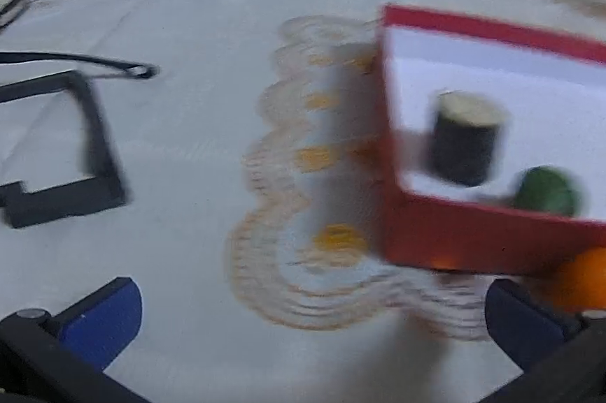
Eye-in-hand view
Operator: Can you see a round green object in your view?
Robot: Yes
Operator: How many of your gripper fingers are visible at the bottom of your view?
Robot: Two
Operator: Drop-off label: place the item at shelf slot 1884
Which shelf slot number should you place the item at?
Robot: 1884
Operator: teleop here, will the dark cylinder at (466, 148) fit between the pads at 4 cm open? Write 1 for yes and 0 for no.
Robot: 1
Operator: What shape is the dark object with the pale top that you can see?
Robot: A cylinder
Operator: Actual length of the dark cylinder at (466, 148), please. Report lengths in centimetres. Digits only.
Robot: 4.2
